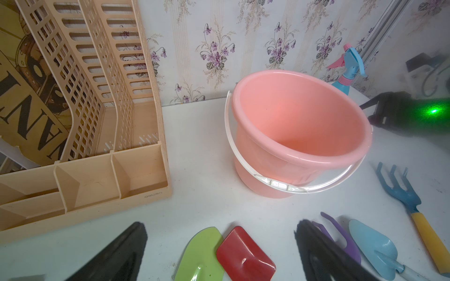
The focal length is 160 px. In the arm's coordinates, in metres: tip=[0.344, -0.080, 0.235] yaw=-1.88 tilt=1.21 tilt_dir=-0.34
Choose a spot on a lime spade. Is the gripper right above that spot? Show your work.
Lime spade: pixel (202, 253)
Going straight down, the gripper lands at: (212, 268)
Error right in the image ≈ -0.017 m
Error up in the image ≈ 0.020 m
Image right, in the arm's axes = (cos(yaw), sin(yaw)) = (cos(-1.88), sin(-1.88)) = (-0.304, -0.953)
Image up, in the arm's axes = (-sin(yaw), cos(yaw)) = (0.953, -0.304)
Move = error right × image right + error up × image up = -0.017 × (-0.304, -0.953) + 0.020 × (0.953, -0.304) = (0.024, 0.010) m
Goal = tip + move = (0.344, -0.080) + (0.024, 0.010) = (0.368, -0.070) m
Distance to move = √(0.024² + 0.010²) = 0.026 m
Lined up (within 0.02 m)? 0.026 ≥ 0.02, so no
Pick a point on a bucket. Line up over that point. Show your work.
Bucket: pixel (299, 116)
Going straight down, the gripper lands at: (212, 268)
Error right in the image ≈ 0.185 m
Error up in the image ≈ 0.247 m
Image right, in the arm's axes = (cos(yaw), sin(yaw)) = (cos(-1.88), sin(-1.88)) = (-0.304, -0.953)
Image up, in the arm's axes = (-sin(yaw), cos(yaw)) = (0.953, -0.304)
Move = error right × image right + error up × image up = 0.185 × (-0.304, -0.953) + 0.247 × (0.953, -0.304) = (0.179, -0.251) m
Goal = tip + move = (0.344, -0.080) + (0.179, -0.251) = (0.523, -0.331) m
Distance to move = √(0.179² + (-0.251)²) = 0.308 m
Lined up before the move (within 0.02 m)? 0.308 ≥ 0.02, so no
